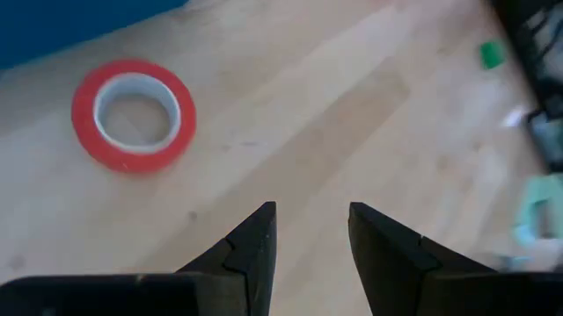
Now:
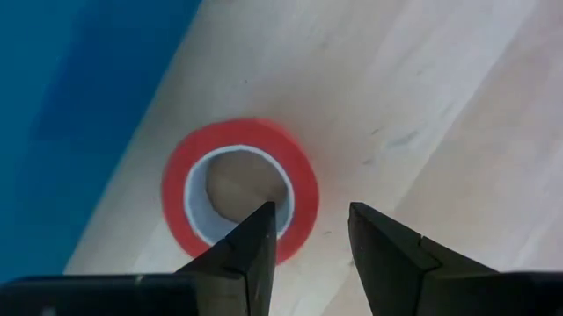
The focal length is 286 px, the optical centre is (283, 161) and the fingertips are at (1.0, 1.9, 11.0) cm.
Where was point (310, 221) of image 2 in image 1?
[179, 152]
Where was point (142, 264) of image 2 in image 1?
out of view
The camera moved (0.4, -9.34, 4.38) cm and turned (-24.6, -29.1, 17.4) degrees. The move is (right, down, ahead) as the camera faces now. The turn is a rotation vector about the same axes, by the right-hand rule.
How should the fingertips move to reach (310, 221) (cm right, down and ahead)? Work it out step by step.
In image 1: (179, 152)
Lens distortion: small
Without the rotation = (179, 152) rotated by (24.6, 29.1, -17.4) degrees = (309, 34)
Parallax in y = 34 - 221 = -187 px
Pixels from centre = 34 - 161 = -127 px
Depth = (focal length * move down - pixels from centre * move ahead) / parallax = (286 * (-9.34) - (-127) * 4.38) / (-187) = (-2671.24 - (-556.26)) / (-187) = -2114.98 / (-187) = 11.3 cm
Right of the camera = (x - centre x) * depth / focal length = (310 - 283) * 11.3 / 286 = 1.1 cm
Down from the camera = (y - centre y) * depth / focal length = (221 - 161) * 11.3 / 286 = 2.4 cm
Offset = (right, down, depth) - fingertips = (1.1, 2.4, 11.3) - (1.0, 1.9, 11.0) = (0.1, 0.5, 0.3) cm
If I closed now, would that point be between the fingertips? yes
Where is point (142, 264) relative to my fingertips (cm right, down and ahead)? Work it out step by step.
In image 1: out of view, so can't triangulate
Depth ≈ 13.9 cm
Right of the camera = (x - centre x) * depth / focal length = (142 - 283) * 13.9 / 286 = -6.9 cm
Down from the camera = (y - centre y) * depth / focal length = (264 - 161) * 13.9 / 286 = 5.0 cm
Offset = (right, down, depth) - fingertips = (-6.9, 5.0, 13.9) - (1.0, 1.9, 11.0) = (-7.9, 3.1, 2.9) cm
If I closed now, would that point be between the fingertips? no
